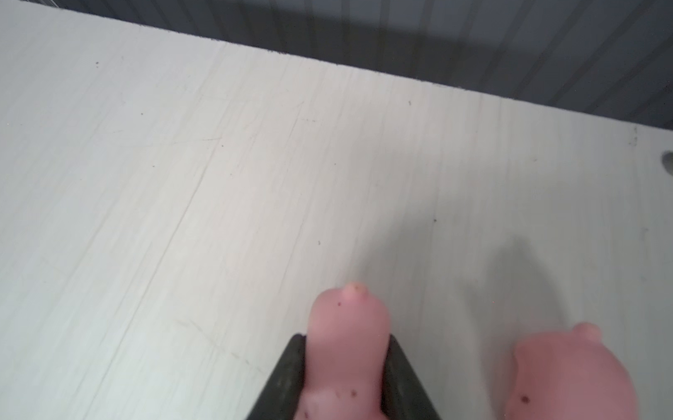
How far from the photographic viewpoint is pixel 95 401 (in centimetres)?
11.1

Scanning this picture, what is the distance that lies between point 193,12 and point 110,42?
0.37m

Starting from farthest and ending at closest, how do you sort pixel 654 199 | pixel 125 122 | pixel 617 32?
pixel 617 32, pixel 125 122, pixel 654 199

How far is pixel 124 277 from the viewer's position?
125 mm

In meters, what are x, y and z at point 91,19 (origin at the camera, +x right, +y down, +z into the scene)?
(-0.160, -0.117, 0.179)

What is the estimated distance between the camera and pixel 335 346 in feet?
0.27

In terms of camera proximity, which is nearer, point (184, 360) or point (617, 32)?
point (184, 360)

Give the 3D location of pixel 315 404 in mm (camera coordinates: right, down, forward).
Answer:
(-5, 48, 78)

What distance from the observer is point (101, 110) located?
15.5cm

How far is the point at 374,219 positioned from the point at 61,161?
0.530 feet

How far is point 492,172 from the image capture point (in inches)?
5.12

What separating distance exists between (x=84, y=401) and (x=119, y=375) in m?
0.01

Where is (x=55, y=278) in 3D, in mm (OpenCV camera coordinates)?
(-121, 27, 127)

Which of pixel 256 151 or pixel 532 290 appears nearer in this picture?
pixel 532 290

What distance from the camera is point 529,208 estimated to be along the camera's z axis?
12.4cm

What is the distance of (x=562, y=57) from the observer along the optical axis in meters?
0.36

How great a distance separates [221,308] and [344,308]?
0.06 meters

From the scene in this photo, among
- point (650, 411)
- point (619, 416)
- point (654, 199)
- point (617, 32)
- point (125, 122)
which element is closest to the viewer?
point (619, 416)

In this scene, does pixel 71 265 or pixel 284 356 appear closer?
pixel 284 356

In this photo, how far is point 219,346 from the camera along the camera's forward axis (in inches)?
4.49

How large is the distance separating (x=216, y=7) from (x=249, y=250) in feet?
1.57

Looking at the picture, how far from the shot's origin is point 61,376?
115 millimetres

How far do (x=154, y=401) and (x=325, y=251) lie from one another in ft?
0.26
